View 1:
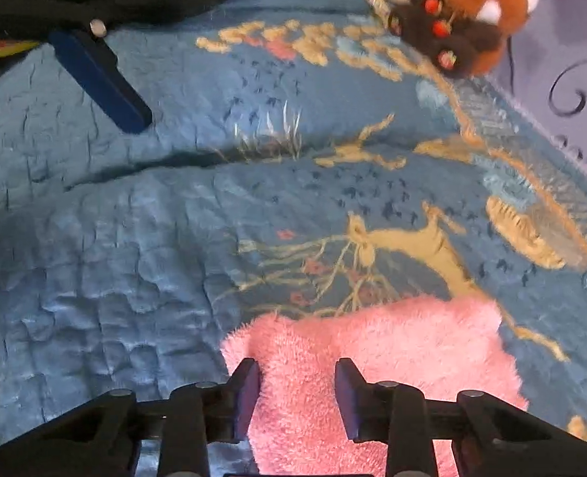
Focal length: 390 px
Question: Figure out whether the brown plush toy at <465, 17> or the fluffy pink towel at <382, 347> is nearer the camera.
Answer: I'd say the fluffy pink towel.

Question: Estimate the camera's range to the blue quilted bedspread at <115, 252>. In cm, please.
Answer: Maybe 21.9 centimetres.

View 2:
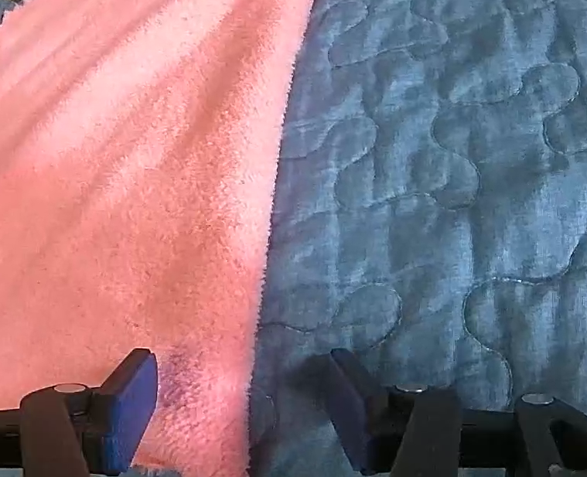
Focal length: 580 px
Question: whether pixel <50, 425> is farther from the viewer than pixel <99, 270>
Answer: nope

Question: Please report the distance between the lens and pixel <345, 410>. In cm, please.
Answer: I'd estimate 11.1 centimetres.

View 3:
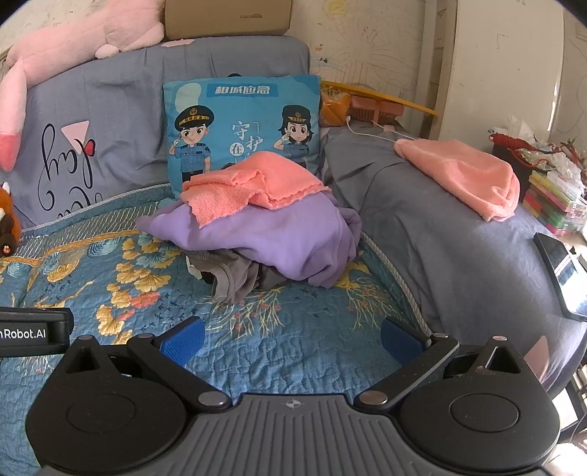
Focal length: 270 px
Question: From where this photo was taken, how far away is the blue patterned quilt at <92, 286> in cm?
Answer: That's 40.1 centimetres.

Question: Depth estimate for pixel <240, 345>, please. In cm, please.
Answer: Depth: 34.8 centimetres.

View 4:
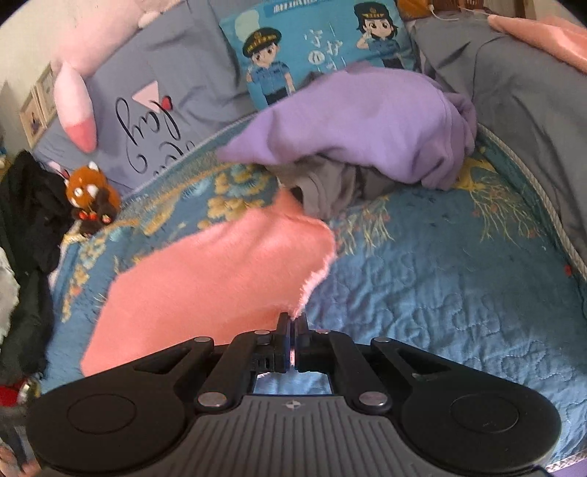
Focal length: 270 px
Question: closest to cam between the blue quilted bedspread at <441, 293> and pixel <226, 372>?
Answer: The closer one is pixel <226, 372>.

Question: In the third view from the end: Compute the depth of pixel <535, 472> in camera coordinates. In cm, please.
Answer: Looks like 6.7 centimetres.

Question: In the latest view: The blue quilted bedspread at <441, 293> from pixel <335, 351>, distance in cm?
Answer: ~19.8 centimetres

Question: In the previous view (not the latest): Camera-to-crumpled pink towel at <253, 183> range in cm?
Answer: 40.1 centimetres.

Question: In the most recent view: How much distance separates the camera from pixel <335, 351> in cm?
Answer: Its depth is about 8.1 centimetres.

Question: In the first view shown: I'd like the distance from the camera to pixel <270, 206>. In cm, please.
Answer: Estimated at 26.6 centimetres.

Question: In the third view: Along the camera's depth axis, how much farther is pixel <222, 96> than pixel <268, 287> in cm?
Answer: 14.4 centimetres behind.

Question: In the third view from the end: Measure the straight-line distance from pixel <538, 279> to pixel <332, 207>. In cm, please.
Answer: Around 7.1 centimetres.

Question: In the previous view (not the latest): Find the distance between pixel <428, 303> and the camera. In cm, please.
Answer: It's 38.3 centimetres away.

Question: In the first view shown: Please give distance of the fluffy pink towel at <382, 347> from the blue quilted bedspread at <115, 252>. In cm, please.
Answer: Around 16.3 centimetres.

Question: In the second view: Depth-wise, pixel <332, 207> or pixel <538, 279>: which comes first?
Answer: Pixel <538, 279> sits closer.

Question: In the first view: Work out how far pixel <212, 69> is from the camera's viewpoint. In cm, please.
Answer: Around 37.5 centimetres.

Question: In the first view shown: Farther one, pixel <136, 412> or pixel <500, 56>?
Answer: Looks like pixel <500, 56>.

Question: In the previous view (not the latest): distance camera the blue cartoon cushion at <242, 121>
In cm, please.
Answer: Somewhere near 57.7 centimetres.

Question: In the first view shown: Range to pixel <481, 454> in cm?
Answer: The depth is 5.7 centimetres.

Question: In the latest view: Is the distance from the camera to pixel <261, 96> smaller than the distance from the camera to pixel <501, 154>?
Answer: nope

